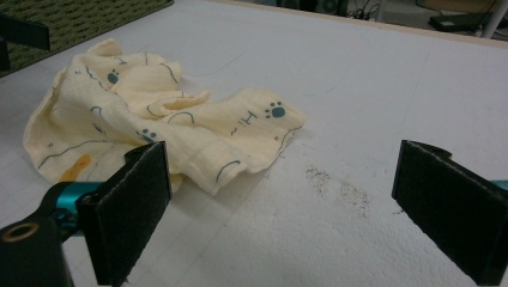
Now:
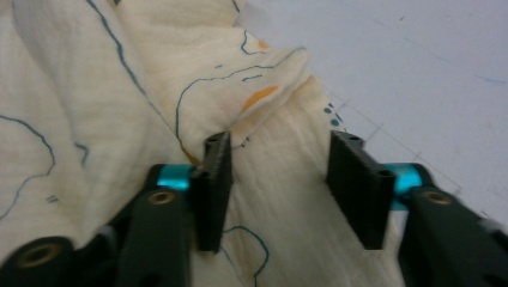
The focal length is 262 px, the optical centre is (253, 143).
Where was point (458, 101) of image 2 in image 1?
[292, 105]
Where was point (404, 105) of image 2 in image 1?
hidden
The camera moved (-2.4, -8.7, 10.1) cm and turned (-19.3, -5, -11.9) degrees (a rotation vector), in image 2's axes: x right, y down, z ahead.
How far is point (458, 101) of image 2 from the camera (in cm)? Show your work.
Match in image 1: (292, 105)
Lens distortion: small
Without the rotation = (292, 105) rotated by (19.3, 5, 11.9) degrees = (339, 18)
Parallax in x = 339 - 458 = -119 px
Pixels from centre = 339 - 253 = 86 px
Depth = (focal length * move right - pixels from centre * move ahead) / parallax = (262 * (-2.4) - 86 * 10.1) / (-119) = (-628.8 - 868.6) / (-119) = -1497.4 / (-119) = 12.6 cm
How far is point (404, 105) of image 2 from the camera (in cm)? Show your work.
Match in image 1: hidden, so can't triangulate
Estimated depth ~ 12.5 cm
